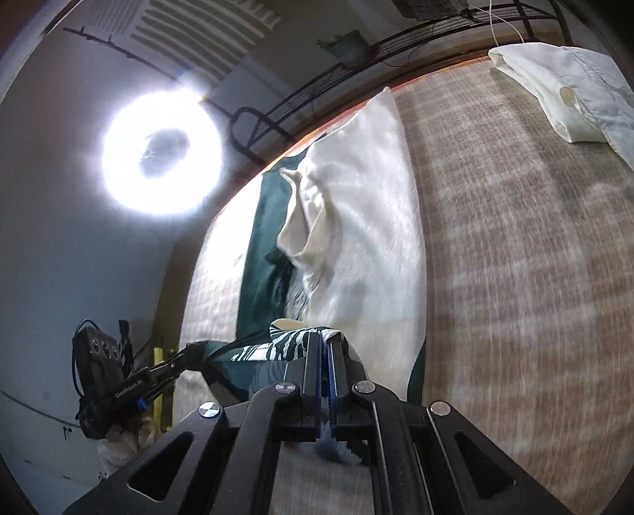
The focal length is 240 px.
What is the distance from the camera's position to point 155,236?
2281mm

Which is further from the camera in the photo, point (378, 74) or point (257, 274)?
point (378, 74)

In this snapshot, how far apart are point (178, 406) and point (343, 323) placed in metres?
0.526

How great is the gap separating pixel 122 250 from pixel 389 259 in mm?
2811

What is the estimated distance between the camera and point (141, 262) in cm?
216.7

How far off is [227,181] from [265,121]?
28.62 inches

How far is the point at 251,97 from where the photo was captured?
1125 millimetres

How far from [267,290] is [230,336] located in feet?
0.337

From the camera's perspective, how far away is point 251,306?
1.038 feet

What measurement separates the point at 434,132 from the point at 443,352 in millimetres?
214

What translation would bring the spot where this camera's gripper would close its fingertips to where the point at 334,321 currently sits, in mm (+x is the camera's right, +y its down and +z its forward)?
(13, 6, 82)

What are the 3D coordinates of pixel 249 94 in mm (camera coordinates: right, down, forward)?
(-405, -1054, 1106)

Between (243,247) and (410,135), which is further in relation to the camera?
(243,247)

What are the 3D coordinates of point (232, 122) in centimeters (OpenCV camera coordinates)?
(-39.5, -69.8, 91.8)

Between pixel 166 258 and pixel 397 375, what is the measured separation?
286.4 centimetres

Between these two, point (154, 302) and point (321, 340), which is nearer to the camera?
point (321, 340)

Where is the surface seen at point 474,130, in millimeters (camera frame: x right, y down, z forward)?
(152, -139, 171)

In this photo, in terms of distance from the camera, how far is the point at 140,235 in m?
2.140

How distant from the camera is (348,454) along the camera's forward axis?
0.152 m

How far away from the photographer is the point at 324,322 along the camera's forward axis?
0.716ft

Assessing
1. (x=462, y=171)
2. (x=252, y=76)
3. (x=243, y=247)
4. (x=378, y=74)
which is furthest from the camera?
(x=252, y=76)

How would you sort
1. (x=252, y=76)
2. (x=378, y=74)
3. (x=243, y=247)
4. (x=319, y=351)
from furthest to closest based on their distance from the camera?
(x=252, y=76)
(x=378, y=74)
(x=243, y=247)
(x=319, y=351)

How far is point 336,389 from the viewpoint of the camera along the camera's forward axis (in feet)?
0.261

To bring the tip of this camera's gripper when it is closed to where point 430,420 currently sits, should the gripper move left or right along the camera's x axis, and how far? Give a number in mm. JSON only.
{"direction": "right", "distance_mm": 34}

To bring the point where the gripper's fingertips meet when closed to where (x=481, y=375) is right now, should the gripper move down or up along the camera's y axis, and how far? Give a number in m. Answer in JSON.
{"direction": "down", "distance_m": 0.027}

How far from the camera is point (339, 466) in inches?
5.99

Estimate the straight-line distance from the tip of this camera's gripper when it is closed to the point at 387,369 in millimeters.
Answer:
67
